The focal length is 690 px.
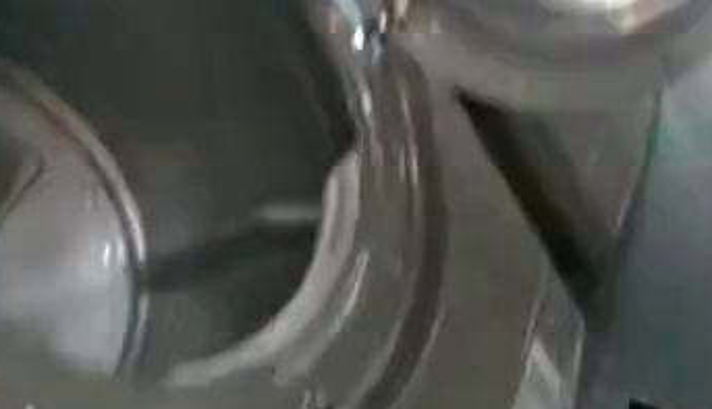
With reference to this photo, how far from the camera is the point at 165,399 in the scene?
1.395 ft

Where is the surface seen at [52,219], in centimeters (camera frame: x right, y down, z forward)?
(-46.0, 2.6, 113.5)

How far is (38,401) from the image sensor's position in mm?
390

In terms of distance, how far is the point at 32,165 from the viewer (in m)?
1.120

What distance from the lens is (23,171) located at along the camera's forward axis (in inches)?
43.87

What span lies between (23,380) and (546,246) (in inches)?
24.63

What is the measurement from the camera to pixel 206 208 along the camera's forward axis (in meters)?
1.050

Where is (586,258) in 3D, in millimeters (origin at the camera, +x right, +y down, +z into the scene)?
(307, 71, 876)

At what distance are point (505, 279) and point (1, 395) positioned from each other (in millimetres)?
510

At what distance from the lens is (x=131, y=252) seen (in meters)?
1.167

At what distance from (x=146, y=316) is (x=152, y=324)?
0.056ft

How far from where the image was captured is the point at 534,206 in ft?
2.808

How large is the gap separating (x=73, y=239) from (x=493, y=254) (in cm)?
70.3

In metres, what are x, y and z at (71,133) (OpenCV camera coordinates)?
(-0.430, -0.105, 1.139)

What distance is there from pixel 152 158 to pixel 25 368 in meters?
0.719

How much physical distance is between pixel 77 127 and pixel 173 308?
1.031 ft

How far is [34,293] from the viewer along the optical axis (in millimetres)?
1120

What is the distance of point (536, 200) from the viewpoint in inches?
33.56
